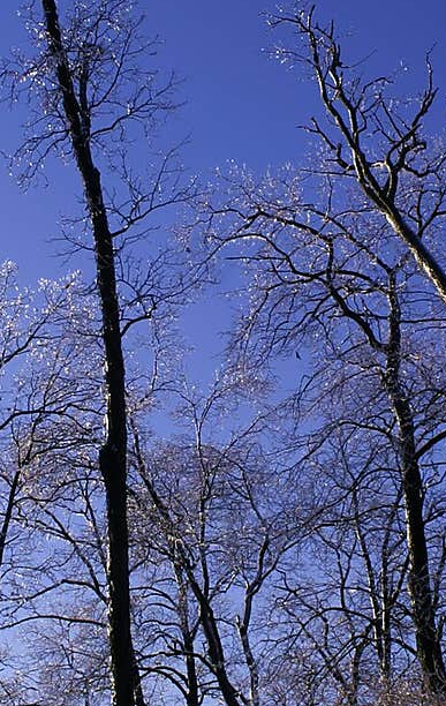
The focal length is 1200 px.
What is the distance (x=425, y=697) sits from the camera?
13.2 meters

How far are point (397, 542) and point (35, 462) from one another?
6.61 meters

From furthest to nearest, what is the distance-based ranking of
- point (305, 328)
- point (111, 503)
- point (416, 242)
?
1. point (305, 328)
2. point (416, 242)
3. point (111, 503)

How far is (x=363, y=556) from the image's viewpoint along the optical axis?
22.0m

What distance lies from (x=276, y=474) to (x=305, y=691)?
257 inches

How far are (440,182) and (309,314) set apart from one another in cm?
292

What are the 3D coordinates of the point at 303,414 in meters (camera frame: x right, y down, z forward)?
(1.32, 1.01, 19.82)

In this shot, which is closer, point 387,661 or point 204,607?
point 387,661

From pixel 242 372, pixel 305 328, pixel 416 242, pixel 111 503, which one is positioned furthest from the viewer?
pixel 242 372

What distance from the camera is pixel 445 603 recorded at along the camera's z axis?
58.6 ft

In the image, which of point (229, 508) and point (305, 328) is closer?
point (305, 328)

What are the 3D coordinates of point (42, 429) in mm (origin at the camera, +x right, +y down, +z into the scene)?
(-3323, 1405, 21910)

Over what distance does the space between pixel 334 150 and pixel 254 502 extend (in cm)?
962

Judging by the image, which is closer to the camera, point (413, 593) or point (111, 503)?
point (111, 503)

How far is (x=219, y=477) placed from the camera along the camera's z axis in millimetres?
24936

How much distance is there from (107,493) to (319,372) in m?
7.36

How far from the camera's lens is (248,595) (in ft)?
79.6

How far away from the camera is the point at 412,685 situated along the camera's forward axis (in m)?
14.0

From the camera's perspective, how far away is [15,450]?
22.5 m

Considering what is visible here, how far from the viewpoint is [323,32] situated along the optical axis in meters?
16.9

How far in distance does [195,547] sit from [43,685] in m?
4.04

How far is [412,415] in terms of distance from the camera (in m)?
19.6

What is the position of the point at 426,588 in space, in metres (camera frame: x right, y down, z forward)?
(3.10, 3.59, 18.46)
